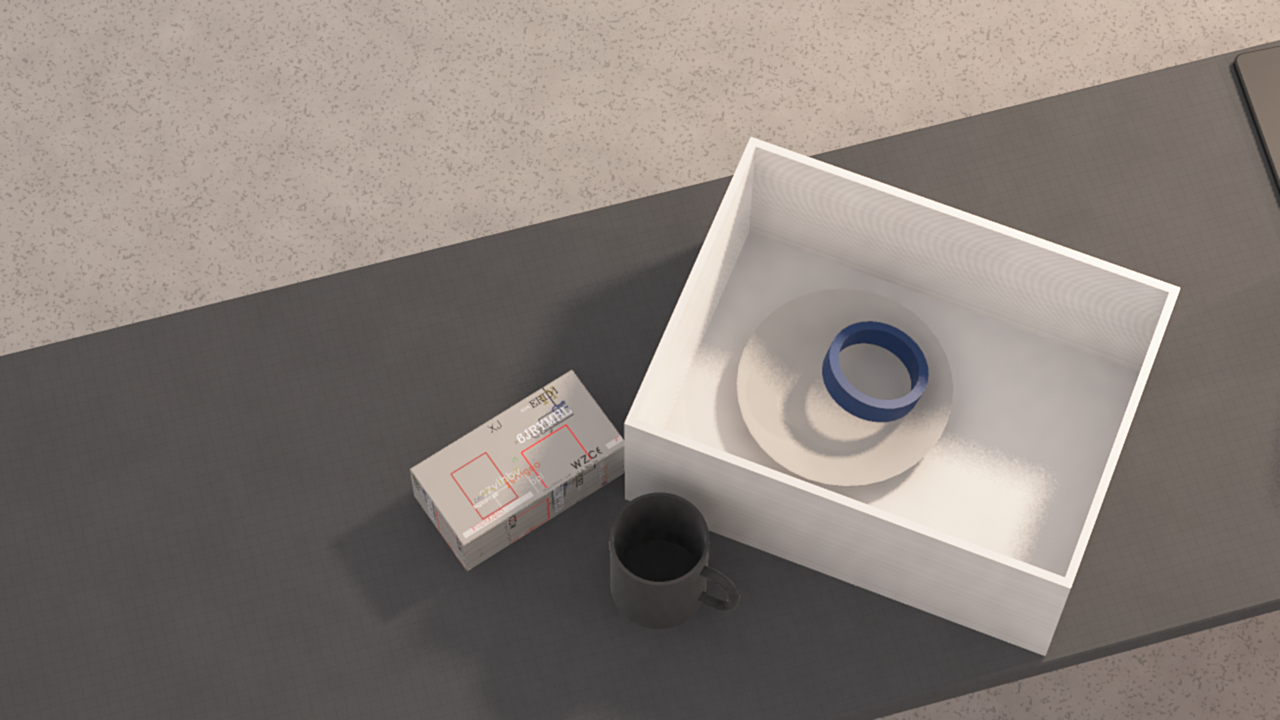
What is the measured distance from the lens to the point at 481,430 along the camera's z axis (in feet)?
8.85

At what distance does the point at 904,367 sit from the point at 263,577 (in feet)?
2.01

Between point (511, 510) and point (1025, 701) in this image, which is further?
point (1025, 701)

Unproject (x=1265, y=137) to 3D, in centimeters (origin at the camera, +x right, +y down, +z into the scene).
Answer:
(59.4, -21.1, 288.3)

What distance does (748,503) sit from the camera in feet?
8.64

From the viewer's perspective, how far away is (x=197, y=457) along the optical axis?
108.47 inches

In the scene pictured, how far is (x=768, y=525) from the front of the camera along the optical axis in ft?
8.73

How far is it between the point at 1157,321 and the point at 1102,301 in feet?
0.17

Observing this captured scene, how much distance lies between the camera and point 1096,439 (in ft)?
9.06

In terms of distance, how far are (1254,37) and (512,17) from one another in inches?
35.88

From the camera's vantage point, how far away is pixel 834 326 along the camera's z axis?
2.80 metres

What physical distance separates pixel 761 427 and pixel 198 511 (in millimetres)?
513

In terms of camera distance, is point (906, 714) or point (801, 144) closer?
point (906, 714)

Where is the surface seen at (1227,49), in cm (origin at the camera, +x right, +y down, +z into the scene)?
(72.0, -38.0, 371.9)

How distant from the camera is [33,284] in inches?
140.93

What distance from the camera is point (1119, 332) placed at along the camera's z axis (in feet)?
8.99

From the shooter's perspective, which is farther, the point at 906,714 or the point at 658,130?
the point at 658,130
